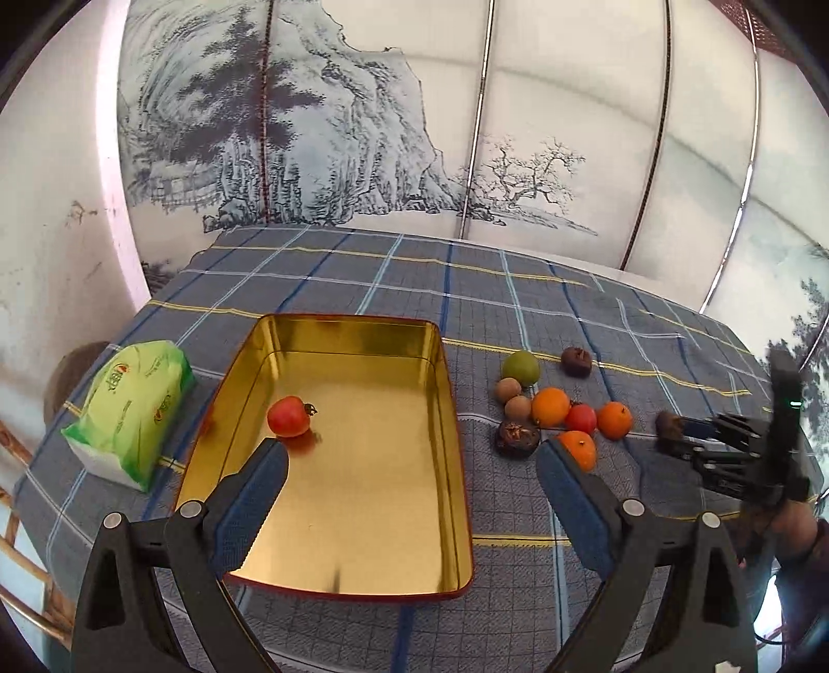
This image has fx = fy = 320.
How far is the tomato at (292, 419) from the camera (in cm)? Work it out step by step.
Real size: about 3.3 cm
Edges: (277, 400), (304, 433)
Size in pixels = sqrt((304 - 277)^2 + (433 - 400)^2) = 43 px
Depth = focal length * real size / size in pixels = 320 * 3.3 / 43 = 24.6 cm
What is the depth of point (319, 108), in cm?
53.1
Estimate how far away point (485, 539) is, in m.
0.191
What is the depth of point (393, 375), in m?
0.310
